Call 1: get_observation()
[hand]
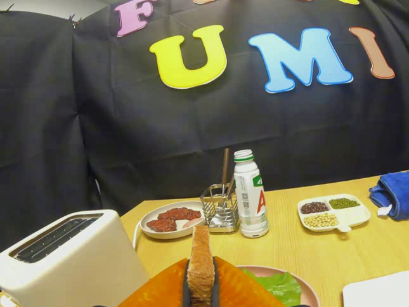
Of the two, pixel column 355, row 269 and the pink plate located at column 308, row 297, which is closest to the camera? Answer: the pink plate located at column 308, row 297
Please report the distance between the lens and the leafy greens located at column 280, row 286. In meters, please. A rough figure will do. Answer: 0.18m
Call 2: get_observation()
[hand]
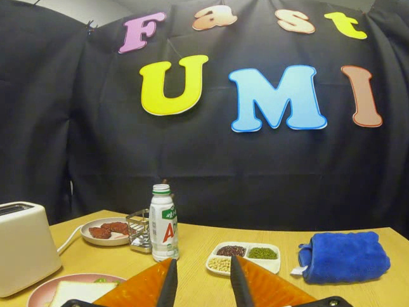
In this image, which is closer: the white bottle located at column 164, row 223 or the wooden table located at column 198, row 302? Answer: the wooden table
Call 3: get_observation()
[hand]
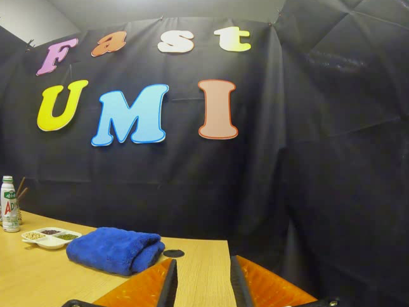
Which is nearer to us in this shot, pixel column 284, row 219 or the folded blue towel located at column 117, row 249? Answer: the folded blue towel located at column 117, row 249
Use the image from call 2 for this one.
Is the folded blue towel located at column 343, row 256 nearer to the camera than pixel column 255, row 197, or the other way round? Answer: the folded blue towel located at column 343, row 256
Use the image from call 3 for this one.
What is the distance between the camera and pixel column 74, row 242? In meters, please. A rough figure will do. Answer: 0.33m
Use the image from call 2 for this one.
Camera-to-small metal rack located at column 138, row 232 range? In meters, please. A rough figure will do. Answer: 0.47m
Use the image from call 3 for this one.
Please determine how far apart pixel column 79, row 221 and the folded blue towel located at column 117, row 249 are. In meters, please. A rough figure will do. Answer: 0.55m
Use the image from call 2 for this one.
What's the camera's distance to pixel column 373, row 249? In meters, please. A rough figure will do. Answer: 0.26m
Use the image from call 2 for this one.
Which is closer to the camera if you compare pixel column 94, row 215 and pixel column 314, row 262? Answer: pixel column 314, row 262
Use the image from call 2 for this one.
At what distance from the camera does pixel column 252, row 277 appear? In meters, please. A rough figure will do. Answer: 0.10m
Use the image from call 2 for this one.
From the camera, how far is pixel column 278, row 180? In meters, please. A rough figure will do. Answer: 0.68m
